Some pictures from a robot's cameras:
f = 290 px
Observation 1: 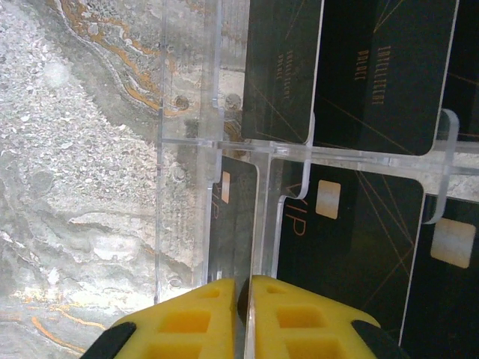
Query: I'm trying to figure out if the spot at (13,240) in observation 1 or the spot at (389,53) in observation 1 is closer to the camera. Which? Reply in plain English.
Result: Pretty sure it's the spot at (389,53) in observation 1.
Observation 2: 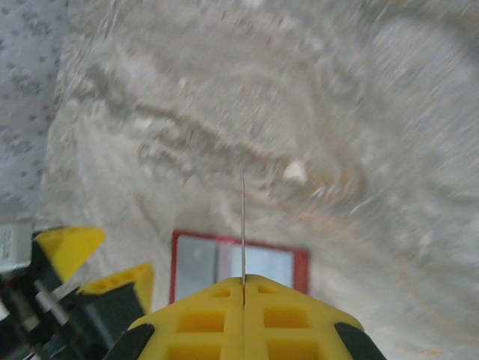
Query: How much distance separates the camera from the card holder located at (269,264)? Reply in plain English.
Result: Estimated at 25.6 centimeters.
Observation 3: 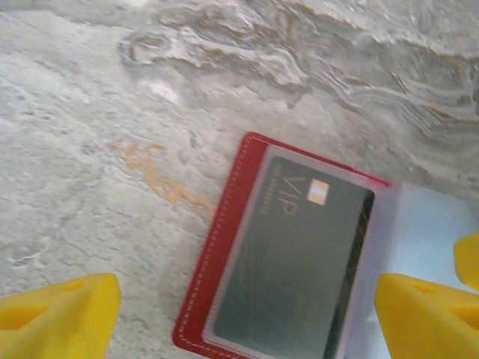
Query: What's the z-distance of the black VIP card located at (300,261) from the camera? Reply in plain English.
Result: It's about 13.5 centimeters away.
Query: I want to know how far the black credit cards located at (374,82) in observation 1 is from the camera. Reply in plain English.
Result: I'd estimate 7.8 centimeters.
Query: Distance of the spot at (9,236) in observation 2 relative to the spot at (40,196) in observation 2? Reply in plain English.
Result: Close to 43.7 centimeters.
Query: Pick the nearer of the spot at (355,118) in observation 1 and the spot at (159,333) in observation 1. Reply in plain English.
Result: It's the spot at (159,333) in observation 1.
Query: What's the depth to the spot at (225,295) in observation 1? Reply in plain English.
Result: Approximately 7.7 centimeters.
